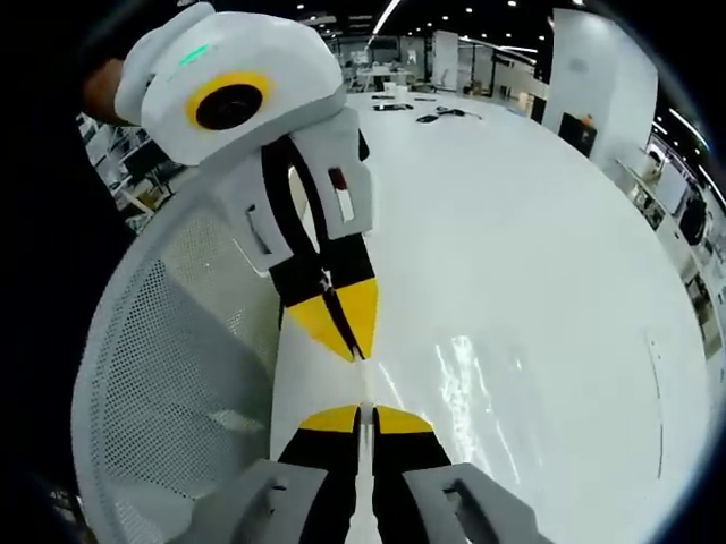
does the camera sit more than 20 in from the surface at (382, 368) No
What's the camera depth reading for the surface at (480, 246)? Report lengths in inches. Its depth is about 11.6 in.
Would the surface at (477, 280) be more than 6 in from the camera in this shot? Yes
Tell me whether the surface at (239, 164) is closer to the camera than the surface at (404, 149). Yes
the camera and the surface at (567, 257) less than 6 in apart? No
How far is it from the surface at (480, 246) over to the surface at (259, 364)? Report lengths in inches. I'd say 12.1 in.
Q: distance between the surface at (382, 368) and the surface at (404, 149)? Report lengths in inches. Approximately 19.1 in.
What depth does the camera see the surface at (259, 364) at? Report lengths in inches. About 9.0 in from the camera.
